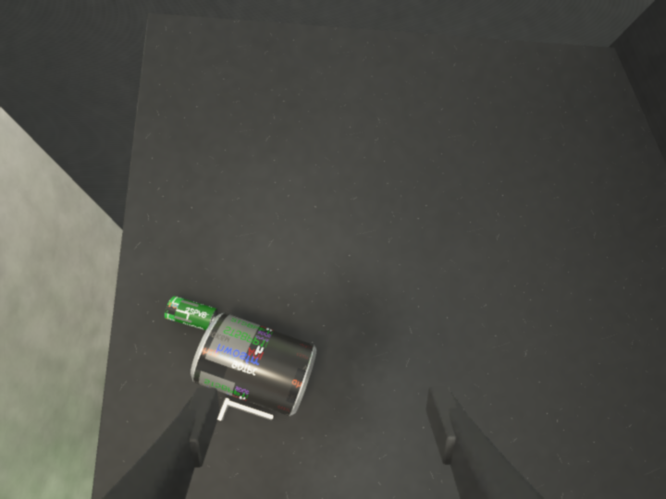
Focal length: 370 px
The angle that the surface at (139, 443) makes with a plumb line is 90 degrees.
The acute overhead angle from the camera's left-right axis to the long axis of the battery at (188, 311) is 15 degrees.
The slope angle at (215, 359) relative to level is 17 degrees.
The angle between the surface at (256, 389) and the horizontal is 40 degrees.
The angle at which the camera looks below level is 68 degrees.
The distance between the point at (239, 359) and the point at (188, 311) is 95 millimetres.
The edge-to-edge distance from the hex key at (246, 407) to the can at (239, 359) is 16 millimetres.
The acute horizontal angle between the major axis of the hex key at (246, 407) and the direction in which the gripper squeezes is 18 degrees.
